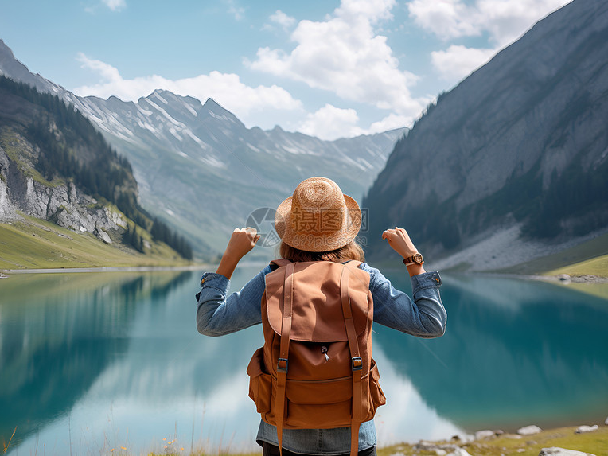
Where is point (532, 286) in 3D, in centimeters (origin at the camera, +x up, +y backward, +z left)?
(-743, -5306, -2907)

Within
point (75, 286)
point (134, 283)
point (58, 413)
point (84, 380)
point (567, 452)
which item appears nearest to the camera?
point (567, 452)

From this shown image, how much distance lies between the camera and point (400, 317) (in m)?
2.44

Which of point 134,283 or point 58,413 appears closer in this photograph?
point 58,413

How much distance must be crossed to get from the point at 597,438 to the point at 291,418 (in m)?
12.1

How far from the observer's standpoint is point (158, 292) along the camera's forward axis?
56.2 meters

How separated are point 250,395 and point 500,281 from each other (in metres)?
69.5

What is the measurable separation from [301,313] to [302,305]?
0.04 metres

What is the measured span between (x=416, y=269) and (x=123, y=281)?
256 ft

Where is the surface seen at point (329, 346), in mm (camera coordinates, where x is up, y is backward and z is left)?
(-612, -2151, -133)

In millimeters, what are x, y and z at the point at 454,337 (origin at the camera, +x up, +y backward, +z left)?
(-7524, -28715, -10338)

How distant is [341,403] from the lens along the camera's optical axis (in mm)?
2254

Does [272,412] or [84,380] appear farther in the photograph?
[84,380]

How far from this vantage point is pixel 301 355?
2.12 metres

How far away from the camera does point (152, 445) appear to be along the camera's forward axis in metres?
12.5

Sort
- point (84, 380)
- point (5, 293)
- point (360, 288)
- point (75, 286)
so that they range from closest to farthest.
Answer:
point (360, 288), point (84, 380), point (5, 293), point (75, 286)

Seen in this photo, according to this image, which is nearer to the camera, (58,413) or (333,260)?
(333,260)

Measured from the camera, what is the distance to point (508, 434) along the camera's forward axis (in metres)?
12.9

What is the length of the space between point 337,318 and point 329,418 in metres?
0.57

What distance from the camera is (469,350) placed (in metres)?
25.2

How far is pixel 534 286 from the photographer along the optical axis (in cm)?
5284

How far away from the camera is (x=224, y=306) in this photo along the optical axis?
2.49 m

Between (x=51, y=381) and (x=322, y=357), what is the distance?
73.2ft
